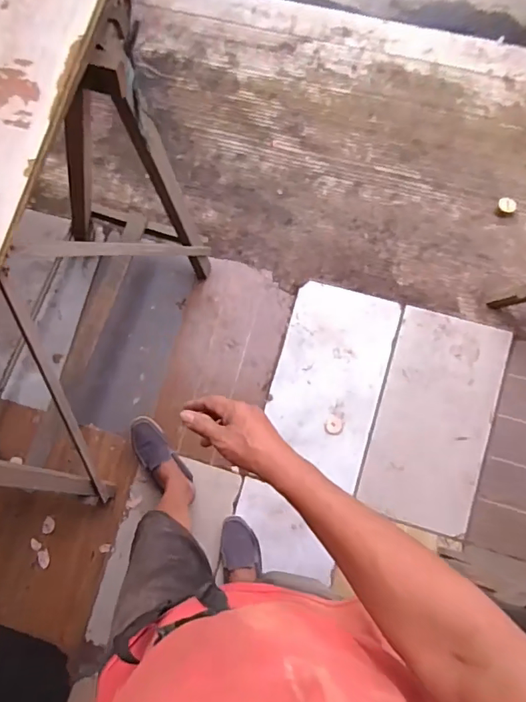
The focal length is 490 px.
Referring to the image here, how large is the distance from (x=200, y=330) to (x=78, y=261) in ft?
1.539

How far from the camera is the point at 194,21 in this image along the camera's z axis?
6.411 ft

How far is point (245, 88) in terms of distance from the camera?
73.11 inches

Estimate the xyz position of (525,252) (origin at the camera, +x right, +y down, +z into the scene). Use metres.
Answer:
(0.746, -0.281, 1.700)

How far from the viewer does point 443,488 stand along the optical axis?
147.4cm

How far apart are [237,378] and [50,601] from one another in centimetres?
85.9

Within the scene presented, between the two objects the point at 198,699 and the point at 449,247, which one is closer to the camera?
the point at 198,699

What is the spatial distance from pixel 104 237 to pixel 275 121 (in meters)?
0.741

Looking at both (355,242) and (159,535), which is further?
(355,242)

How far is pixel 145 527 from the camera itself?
89.5 cm

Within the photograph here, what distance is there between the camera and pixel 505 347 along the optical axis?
1595 millimetres

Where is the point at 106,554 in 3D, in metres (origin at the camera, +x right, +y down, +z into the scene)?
(-0.476, 0.608, 1.364)

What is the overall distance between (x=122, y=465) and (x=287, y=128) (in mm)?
1283

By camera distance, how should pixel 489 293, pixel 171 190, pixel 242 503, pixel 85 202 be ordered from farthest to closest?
pixel 489 293 → pixel 242 503 → pixel 85 202 → pixel 171 190

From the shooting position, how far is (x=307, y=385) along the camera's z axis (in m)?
1.523

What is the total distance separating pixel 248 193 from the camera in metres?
1.719

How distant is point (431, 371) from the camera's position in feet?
5.112

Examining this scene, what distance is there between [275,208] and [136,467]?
91.6cm

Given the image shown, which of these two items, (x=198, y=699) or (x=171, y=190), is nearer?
(x=198, y=699)

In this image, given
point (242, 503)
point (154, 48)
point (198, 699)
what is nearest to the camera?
point (198, 699)

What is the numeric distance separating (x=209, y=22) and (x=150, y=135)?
132.9cm

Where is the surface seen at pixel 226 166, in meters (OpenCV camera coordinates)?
(-0.156, -0.611, 1.719)

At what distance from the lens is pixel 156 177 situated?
3.409ft
